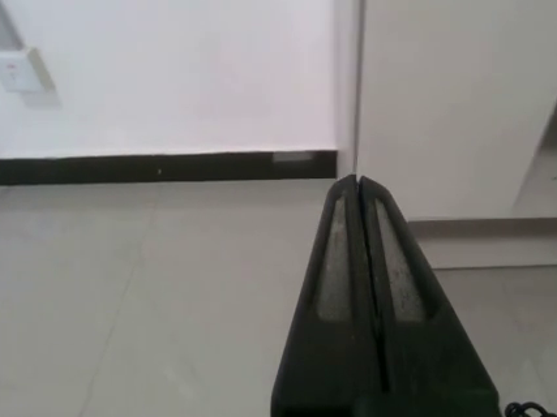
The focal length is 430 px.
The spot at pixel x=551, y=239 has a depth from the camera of 26 inches.
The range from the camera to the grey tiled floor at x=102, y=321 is 25 inches.
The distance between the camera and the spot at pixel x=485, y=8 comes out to 15 inches.
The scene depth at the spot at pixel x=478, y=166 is 20 inches.
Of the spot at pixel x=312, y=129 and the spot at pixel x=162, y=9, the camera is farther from the spot at pixel x=312, y=129.
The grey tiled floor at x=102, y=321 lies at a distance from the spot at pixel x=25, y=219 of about 11 inches.
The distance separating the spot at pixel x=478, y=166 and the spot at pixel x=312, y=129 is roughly 13 inches.
